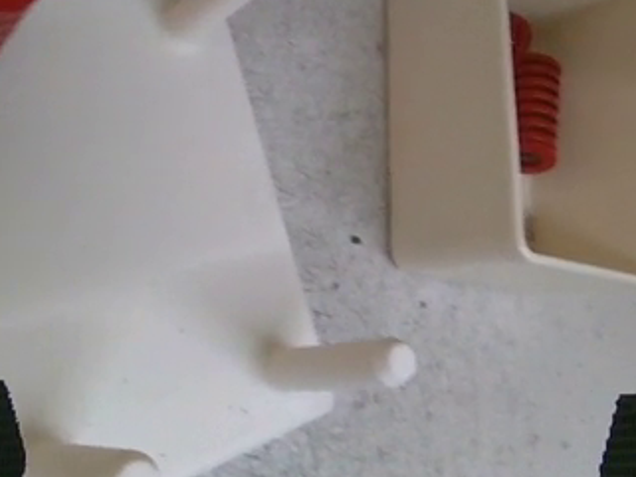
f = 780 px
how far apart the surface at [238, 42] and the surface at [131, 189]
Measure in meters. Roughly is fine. 0.09 m
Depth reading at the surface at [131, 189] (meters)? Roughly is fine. 0.24 m
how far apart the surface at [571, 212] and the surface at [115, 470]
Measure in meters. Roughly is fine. 0.26 m
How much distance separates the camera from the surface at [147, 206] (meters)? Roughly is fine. 0.24 m
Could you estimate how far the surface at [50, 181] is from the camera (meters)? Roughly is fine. 0.22 m
